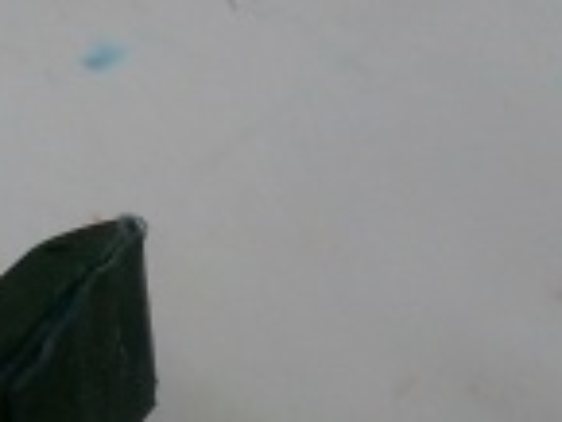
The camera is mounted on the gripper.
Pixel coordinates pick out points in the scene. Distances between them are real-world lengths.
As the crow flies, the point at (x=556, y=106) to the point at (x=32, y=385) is 0.195 meters.
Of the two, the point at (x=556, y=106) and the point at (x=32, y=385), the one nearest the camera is the point at (x=32, y=385).
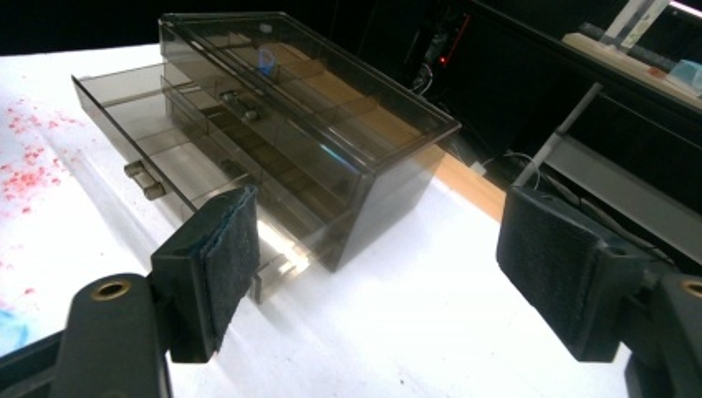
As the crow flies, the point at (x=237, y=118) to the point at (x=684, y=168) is 1.614 meters.
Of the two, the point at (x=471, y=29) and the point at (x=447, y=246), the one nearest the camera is the point at (x=447, y=246).
